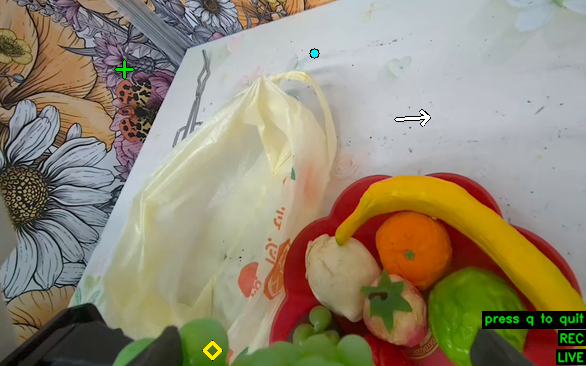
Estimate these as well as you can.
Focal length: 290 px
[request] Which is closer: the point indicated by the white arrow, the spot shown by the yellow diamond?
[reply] spot shown by the yellow diamond
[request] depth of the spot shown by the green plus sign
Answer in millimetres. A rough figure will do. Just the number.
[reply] 759
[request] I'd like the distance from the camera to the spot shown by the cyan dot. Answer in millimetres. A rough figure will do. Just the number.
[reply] 512
